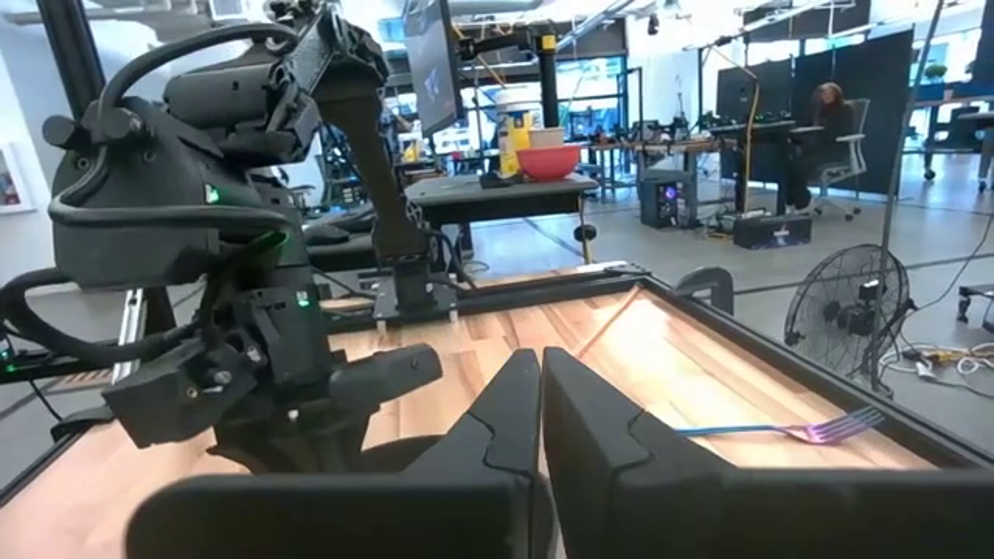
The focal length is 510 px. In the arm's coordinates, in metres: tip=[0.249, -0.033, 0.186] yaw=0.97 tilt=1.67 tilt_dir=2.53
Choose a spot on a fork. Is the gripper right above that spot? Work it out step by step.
Fork: at (816, 434)
Going straight down, the gripper lands: below the picture
Offset right in the picture ≈ 0.235 m
Offset up in the picture ≈ 0.257 m
Picture right, in the arm's axes = (cos(yaw), sin(yaw)) = (cos(0.97), sin(0.97)) = (0.565, 0.825)
Picture up, in the arm's axes = (-sin(yaw), cos(yaw)) = (-0.825, 0.565)
Move = offset right · picture right + offset up · picture up = 0.235 · (0.565, 0.825) + 0.257 · (-0.825, 0.565) = (-0.079, 0.339) m
Target = tip + move = (0.249, -0.033) + (-0.079, 0.339) = (0.170, 0.306) m
Distance to move = √((-0.079)² + 0.339²) = 0.348 m
Lined up (within 0.02 m)? 0.348 ≥ 0.02, so no
